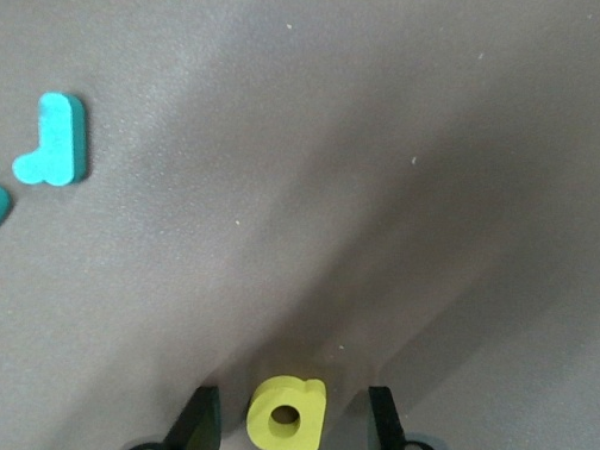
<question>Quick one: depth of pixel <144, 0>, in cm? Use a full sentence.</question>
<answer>The camera's distance to pixel <144, 0> comes out to 13.4 cm.</answer>
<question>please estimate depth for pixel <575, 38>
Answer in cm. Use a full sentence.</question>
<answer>From the viewpoint of this photo, pixel <575, 38> is 13.9 cm away.</answer>
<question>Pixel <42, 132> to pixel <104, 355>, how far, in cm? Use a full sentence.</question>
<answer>The real-world distance between pixel <42, 132> and pixel <104, 355> is approximately 7.1 cm.</answer>
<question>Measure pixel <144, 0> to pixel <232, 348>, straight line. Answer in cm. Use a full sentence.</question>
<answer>The actual distance between pixel <144, 0> and pixel <232, 348> is close to 10.8 cm.</answer>
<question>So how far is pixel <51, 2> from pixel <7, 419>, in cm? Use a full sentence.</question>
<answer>The straight-line distance between pixel <51, 2> and pixel <7, 419> is 13.1 cm.</answer>
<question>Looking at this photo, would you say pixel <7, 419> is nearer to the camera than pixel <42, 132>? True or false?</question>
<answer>False.</answer>
